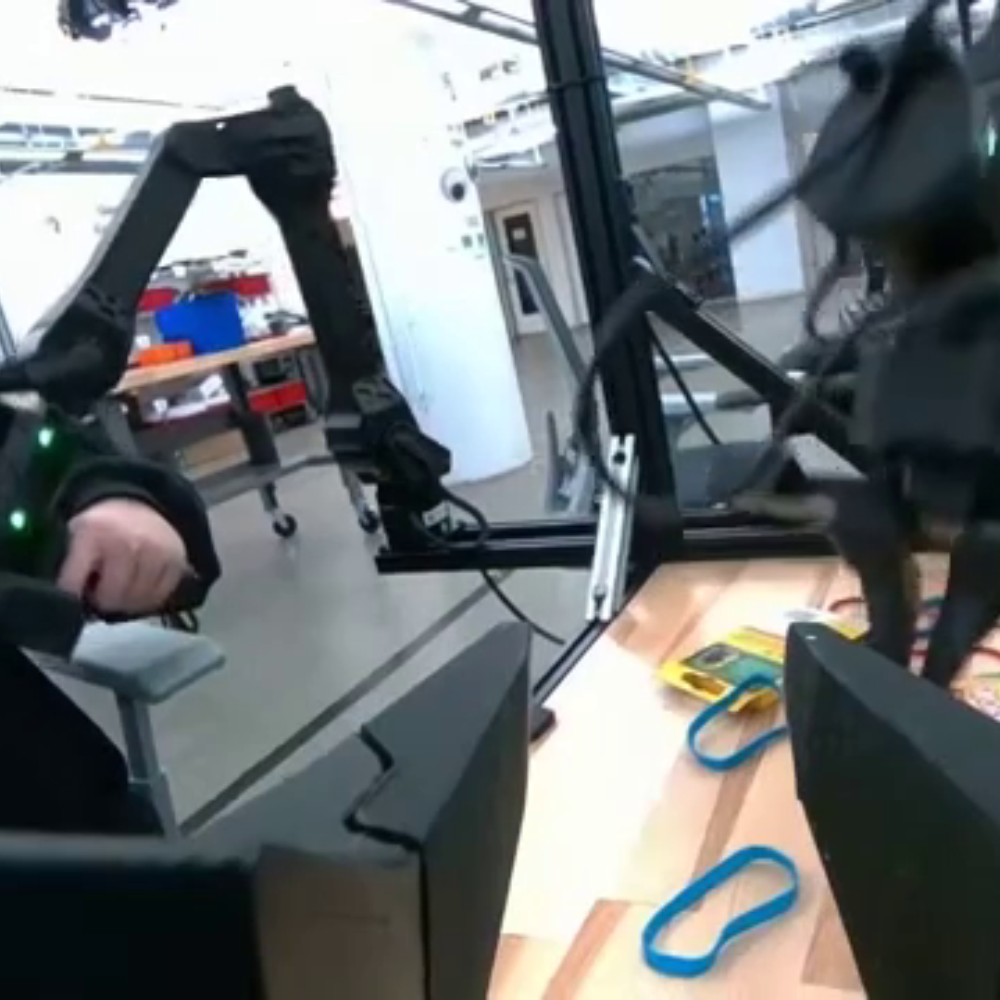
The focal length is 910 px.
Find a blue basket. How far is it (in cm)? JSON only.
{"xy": [198, 320], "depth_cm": 400.3}
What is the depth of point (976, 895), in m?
0.064
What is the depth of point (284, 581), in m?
3.721
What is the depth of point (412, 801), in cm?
6.4
